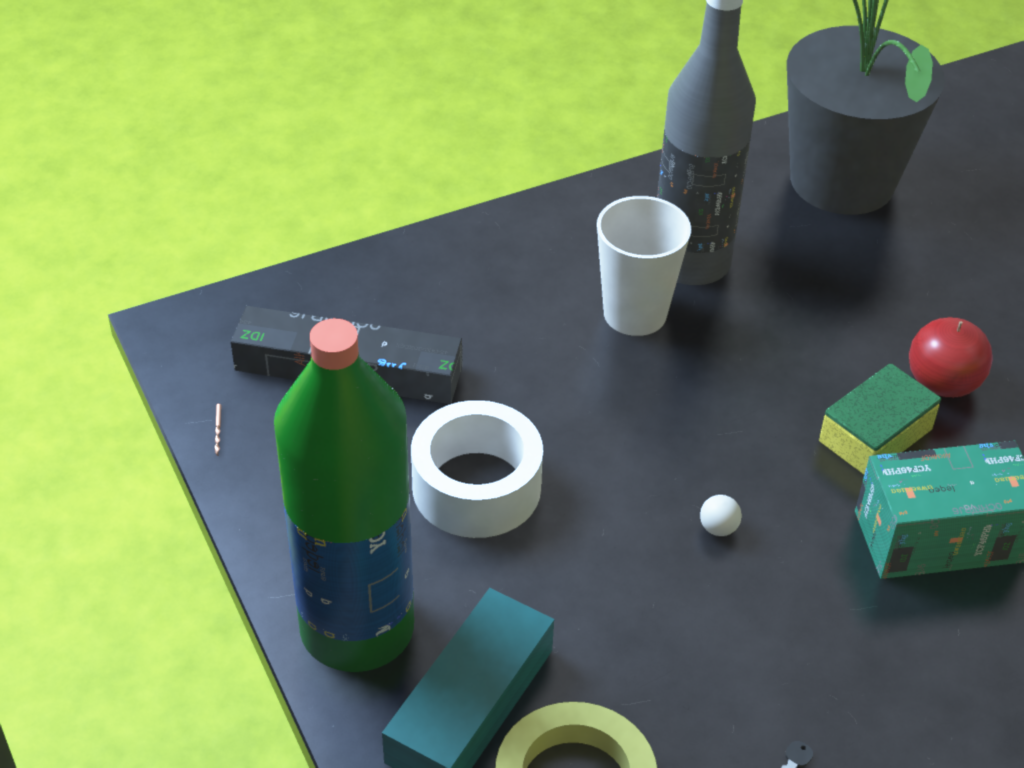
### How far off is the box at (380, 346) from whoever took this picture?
1.45m

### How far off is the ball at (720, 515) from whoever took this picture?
1.33m

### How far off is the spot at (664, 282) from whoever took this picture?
1.46m

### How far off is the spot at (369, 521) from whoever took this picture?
1.14m

